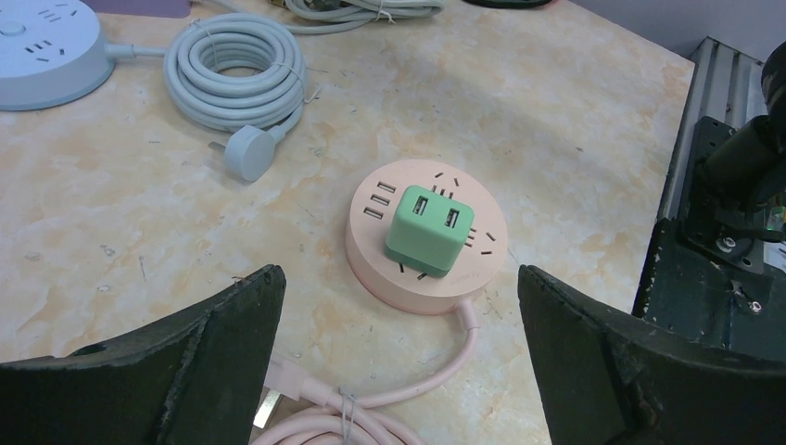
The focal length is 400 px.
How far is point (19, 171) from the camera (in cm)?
26.1
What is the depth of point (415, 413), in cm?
22.8
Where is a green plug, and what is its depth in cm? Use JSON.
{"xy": [432, 218], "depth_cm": 21.0}
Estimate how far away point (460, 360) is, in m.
0.24
